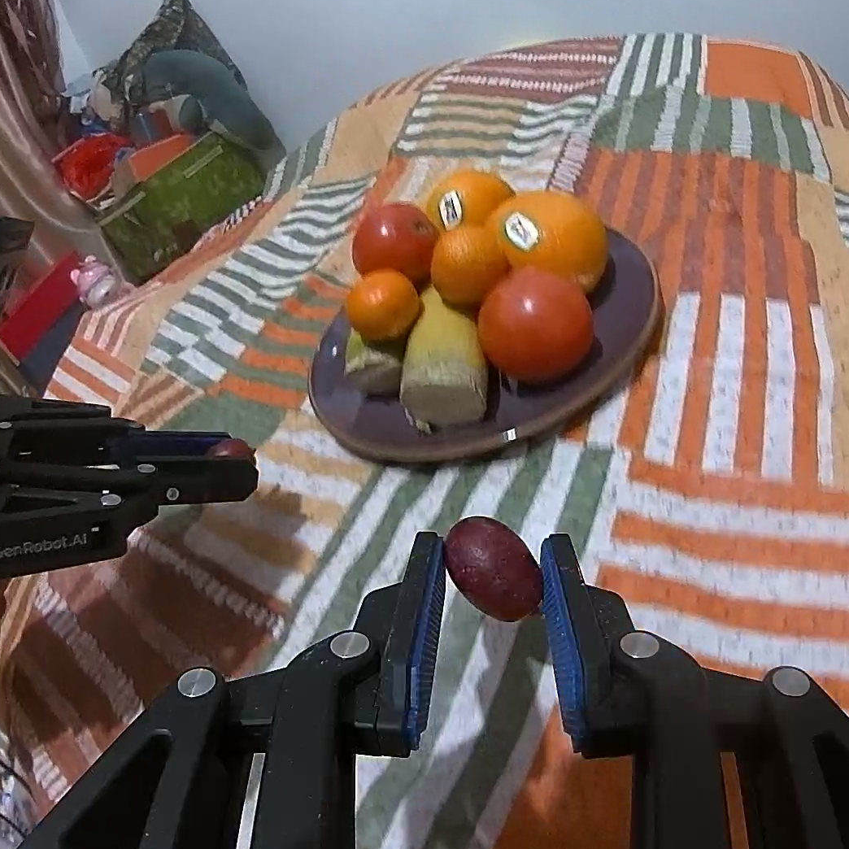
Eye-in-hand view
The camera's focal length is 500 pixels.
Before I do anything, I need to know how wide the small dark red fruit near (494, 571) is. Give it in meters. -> 0.018m
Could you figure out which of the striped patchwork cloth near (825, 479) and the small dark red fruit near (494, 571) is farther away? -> the striped patchwork cloth
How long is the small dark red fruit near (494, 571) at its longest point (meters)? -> 0.027m
